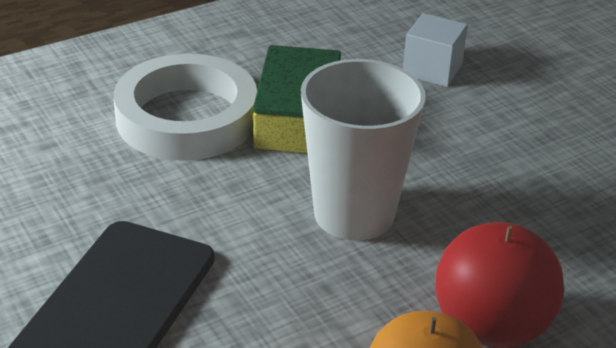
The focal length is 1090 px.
Please tell me how long the cup is. (Unit: mm)
116
Planning a pinch grasp on the roll of tape: how wide is it, in mm?
99
What width must the gripper clear to close on the cup, in mm?
67
I'm trying to tell which is farther from the camera, the cup or the sponge at <285, 96>.
sponge
